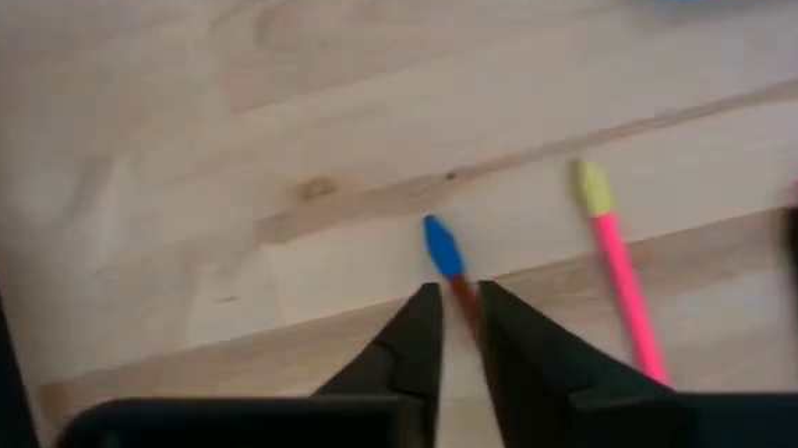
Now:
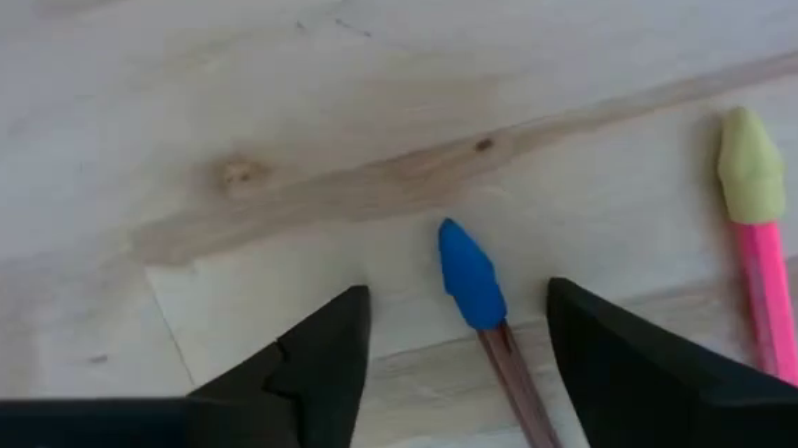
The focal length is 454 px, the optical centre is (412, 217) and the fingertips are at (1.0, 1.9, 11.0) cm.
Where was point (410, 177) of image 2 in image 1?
[411, 193]
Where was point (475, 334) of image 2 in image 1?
[446, 281]
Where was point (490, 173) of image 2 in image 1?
[454, 190]
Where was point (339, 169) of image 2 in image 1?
[374, 187]
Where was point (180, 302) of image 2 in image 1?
[282, 264]
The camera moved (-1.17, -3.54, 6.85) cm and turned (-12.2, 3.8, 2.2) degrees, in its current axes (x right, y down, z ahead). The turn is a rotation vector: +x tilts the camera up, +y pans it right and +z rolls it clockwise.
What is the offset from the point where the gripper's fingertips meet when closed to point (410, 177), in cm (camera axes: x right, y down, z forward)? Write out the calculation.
Same point in image 1: (411, 193)
Lens distortion: small
Without the rotation = (411, 193) rotated by (12.2, -3.8, -2.2) degrees = (377, 94)
Parallax in y = 94 - 177 = -83 px
Pixels from centre = 94 - 217 = -123 px
Depth = (focal length × move down - pixels from centre × move ahead) / parallax = (454 × (-3.54) - (-123) × 6.85) / (-83) = (-1607.16 - (-842.55)) / (-83) = -764.61 / (-83) = 9.2 cm
Right of the camera = (x - centre x) × depth / focal length = (410 - 412) × 9.2 / 454 = 0.0 cm
Down from the camera = (y - centre y) × depth / focal length = (177 - 217) × 9.2 / 454 = -0.8 cm
Offset = (right, down, depth) - fingertips = (0.0, -0.8, 9.2) - (1.0, 1.9, 11.0) = (-1.0, -2.7, -1.8) cm
Between the fingers? no
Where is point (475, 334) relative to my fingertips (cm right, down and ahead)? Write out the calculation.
Same point in image 1: (446, 281)
Lens distortion: small
Without the rotation = (446, 281) rotated by (12.2, -3.8, -2.2) degrees = (416, 183)
Parallax in y = 183 - 334 = -151 px
Pixels from centre = 183 - 217 = -34 px
Depth = (focal length × move down - pixels from centre × move ahead) / parallax = (454 × (-3.54) - (-34) × 6.85) / (-151) = (-1607.16 - (-232.9)) / (-151) = -1374.26 / (-151) = 9.1 cm
Right of the camera = (x - centre x) × depth / focal length = (475 - 412) × 9.1 / 454 = 1.3 cm
Down from the camera = (y - centre y) × depth / focal length = (334 - 217) × 9.1 / 454 = 2.3 cm
Offset = (right, down, depth) - fingertips = (1.3, 2.3, 9.1) - (1.0, 1.9, 11.0) = (0.3, 0.4, -1.9) cm
Between the fingers? yes
